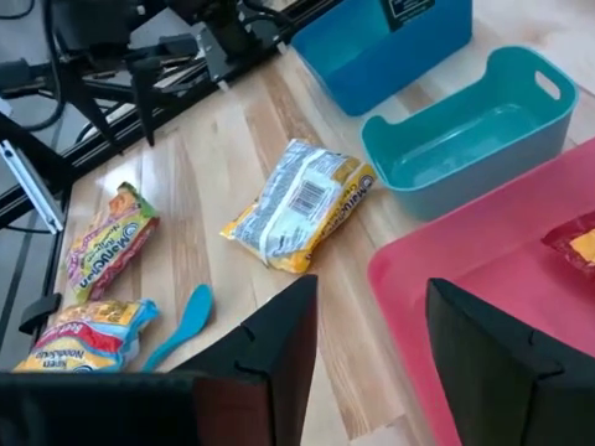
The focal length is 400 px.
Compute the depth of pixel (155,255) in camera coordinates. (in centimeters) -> Roughly 48.7 cm.
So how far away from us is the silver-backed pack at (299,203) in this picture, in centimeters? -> Roughly 36.6 cm.
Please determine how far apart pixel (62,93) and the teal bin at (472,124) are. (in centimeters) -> Roughly 37.3 cm.
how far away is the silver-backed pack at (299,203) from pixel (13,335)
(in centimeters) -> Roughly 211.5 cm.
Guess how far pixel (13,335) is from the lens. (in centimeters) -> Roughly 195.4 cm.
